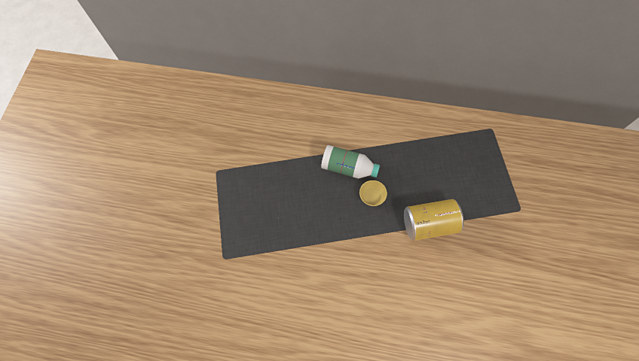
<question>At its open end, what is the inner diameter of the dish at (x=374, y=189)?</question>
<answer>about 58 millimeters</answer>
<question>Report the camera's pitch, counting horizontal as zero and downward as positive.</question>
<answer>about 68 deg</answer>
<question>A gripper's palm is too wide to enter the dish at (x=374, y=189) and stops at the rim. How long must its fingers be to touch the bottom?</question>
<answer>about 19 millimeters</answer>
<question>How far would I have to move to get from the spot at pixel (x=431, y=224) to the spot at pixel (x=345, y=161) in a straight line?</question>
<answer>about 232 millimeters</answer>
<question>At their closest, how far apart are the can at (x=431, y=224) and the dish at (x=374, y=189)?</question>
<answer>about 49 millimeters</answer>
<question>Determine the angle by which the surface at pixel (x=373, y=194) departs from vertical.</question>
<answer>about 90 deg</answer>
